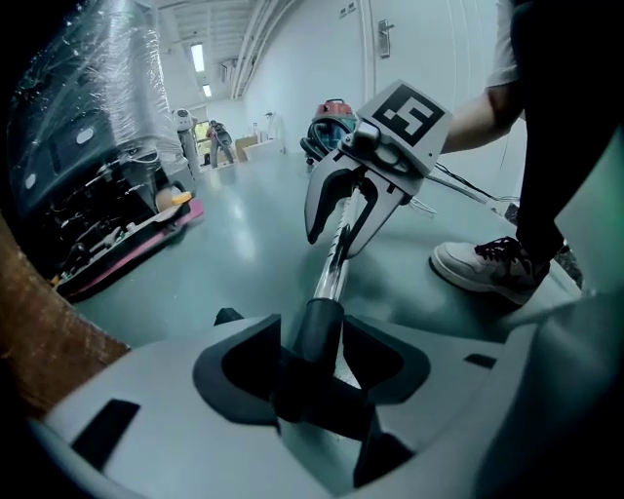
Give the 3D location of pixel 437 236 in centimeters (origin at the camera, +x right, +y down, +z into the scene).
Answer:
(34.5, -2.8, 33.4)

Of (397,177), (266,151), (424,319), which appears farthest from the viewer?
(266,151)

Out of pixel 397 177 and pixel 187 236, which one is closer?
pixel 397 177

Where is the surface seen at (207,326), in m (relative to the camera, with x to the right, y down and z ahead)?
(-0.160, 0.122, 0.181)

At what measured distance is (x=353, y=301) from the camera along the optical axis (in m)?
0.21

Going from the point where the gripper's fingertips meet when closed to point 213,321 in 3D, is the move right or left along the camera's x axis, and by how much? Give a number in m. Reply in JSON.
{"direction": "left", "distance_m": 0.161}

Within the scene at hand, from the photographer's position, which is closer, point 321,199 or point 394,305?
point 321,199

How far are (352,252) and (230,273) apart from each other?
233 mm

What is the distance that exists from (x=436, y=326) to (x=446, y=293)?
7.6cm

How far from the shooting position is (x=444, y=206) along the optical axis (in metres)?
0.49

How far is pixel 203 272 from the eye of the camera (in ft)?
0.87

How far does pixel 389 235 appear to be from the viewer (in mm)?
340

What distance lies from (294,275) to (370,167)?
203 mm

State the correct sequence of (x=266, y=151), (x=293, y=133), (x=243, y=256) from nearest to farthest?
(x=243, y=256)
(x=293, y=133)
(x=266, y=151)

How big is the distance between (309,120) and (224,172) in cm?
131.6

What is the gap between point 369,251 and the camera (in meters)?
0.30

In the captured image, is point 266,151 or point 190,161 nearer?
point 190,161

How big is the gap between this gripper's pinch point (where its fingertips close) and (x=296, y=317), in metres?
0.11

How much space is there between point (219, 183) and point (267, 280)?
899mm

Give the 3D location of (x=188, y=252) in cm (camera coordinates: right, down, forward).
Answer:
(-31.9, 1.7, 31.5)

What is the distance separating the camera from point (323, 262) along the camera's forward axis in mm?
280

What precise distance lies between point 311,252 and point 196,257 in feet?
0.91

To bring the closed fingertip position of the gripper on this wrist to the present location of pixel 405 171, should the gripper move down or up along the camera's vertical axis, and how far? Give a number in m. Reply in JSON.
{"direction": "up", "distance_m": 0.131}

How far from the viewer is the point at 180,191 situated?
456 mm

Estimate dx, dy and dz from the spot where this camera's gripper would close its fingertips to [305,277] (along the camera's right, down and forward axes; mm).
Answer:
(-19, 1, 144)

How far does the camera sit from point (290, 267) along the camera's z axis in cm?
27.3

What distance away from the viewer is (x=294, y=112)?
68.89 inches
